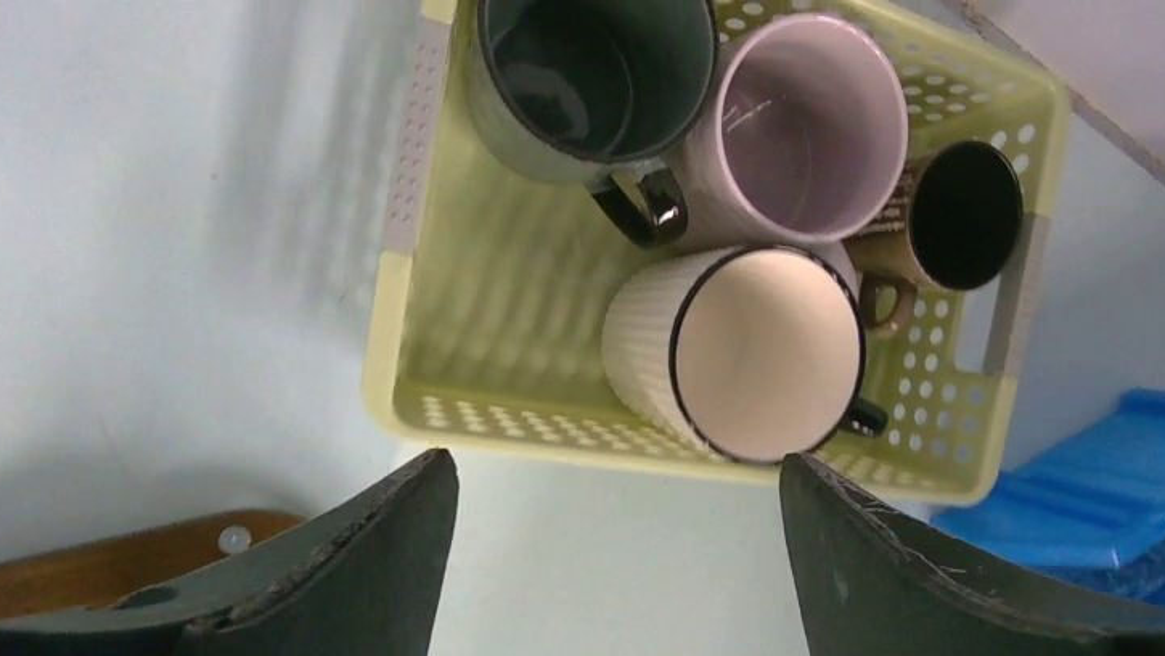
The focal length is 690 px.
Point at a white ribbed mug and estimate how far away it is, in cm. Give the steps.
Pixel: (735, 336)
Endpoints: (708, 252), (765, 463)
Span in pixels = sqrt((765 - 708)^2 + (463 - 252)^2) = 219 px
Real span ≈ 8.7 cm
Distance from the camera = focal length * real span / span in pixels = 690 * 8.7 / 219 = 27.4 cm
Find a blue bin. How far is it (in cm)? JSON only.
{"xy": [1146, 470], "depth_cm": 39.0}
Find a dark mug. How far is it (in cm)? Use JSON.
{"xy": [592, 68], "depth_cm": 32.8}
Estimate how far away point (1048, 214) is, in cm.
33.6
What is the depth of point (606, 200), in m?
0.314
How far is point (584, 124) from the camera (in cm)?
32.9
